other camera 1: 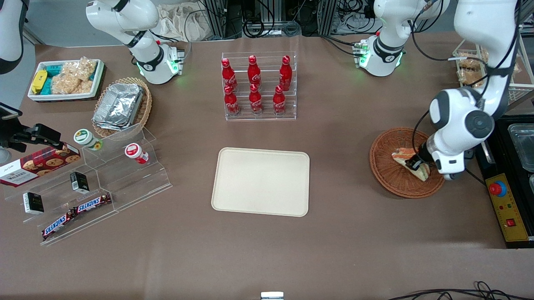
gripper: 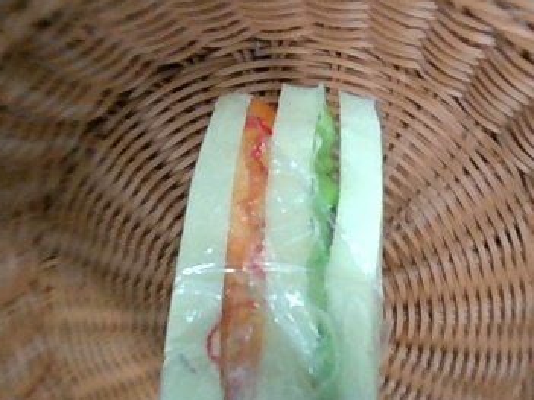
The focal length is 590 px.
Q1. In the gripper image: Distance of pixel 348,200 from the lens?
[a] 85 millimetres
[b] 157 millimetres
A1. b

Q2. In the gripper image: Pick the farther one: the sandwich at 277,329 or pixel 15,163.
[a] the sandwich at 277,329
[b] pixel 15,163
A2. b

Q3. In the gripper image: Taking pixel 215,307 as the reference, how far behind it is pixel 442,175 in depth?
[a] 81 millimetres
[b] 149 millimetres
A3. a

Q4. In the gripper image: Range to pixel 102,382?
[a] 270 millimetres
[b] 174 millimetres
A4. a

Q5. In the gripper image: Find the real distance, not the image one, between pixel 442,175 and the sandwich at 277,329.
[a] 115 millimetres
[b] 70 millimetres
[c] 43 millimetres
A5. a

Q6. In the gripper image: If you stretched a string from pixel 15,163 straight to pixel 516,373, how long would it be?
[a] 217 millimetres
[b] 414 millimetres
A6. a

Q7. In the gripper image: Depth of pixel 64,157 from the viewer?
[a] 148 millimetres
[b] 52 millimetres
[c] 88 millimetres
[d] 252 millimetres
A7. d

